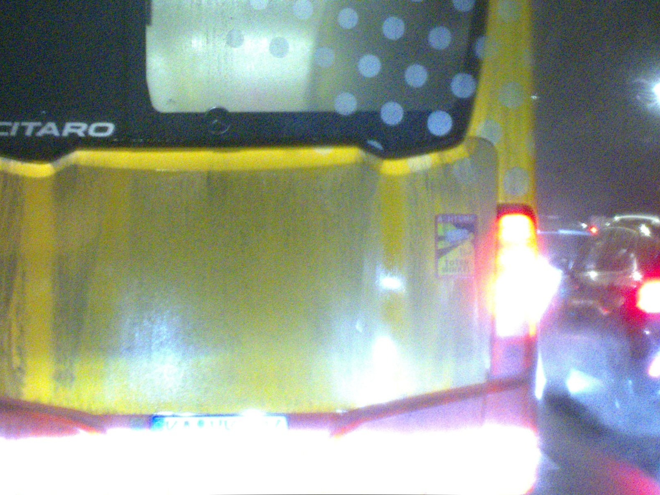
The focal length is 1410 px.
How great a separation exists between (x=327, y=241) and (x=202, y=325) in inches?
22.5

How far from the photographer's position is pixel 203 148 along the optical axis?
17.6ft

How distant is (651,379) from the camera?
9.97 metres

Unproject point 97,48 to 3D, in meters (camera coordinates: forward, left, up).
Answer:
(5.32, 0.88, 0.75)

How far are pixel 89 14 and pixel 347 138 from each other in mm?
1077

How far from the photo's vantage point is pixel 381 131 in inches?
212

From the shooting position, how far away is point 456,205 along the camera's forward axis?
5.40 meters

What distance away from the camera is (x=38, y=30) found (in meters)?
5.37

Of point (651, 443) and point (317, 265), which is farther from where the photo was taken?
point (651, 443)

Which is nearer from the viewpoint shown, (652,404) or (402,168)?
(402,168)

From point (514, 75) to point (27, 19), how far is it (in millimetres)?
1871

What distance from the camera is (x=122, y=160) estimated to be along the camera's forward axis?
211 inches

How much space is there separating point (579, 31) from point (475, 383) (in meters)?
1.38

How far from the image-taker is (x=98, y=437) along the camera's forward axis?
17.7ft

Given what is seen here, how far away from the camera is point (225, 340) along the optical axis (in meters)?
5.37

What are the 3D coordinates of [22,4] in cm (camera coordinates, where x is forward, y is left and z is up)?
(535, 117, 91)

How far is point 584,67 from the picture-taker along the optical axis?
5319 millimetres

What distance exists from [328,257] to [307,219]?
168 mm

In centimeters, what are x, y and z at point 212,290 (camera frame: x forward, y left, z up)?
(536, 45, -16)

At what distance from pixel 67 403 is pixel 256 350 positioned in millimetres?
742
